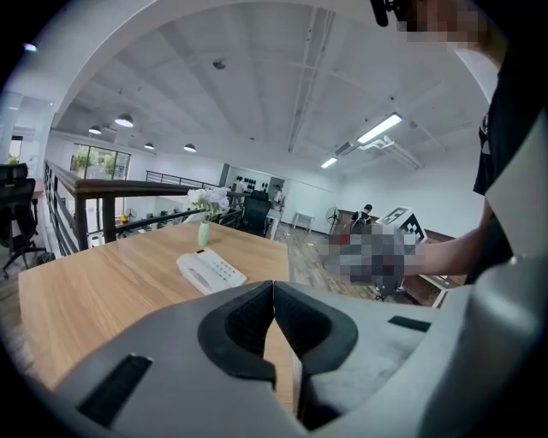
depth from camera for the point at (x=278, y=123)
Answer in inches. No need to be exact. 140 in
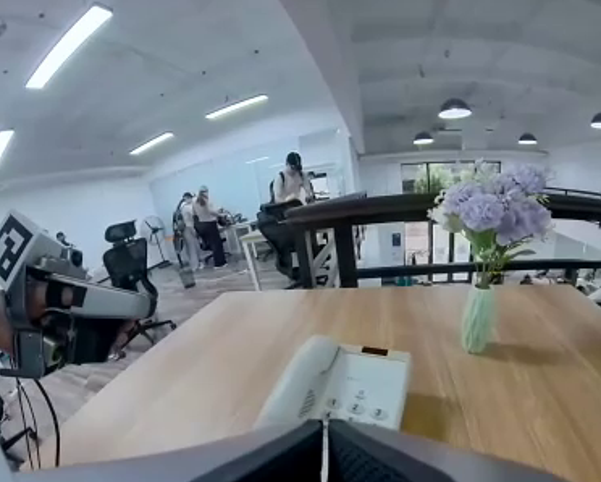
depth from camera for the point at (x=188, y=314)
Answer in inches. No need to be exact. 110 in
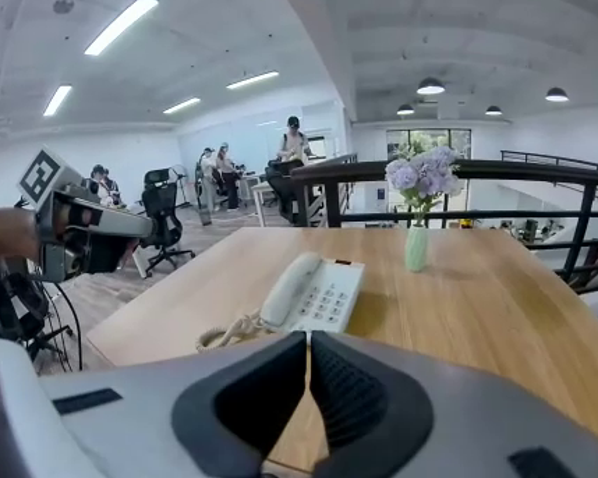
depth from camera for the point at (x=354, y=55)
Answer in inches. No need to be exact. 132 in
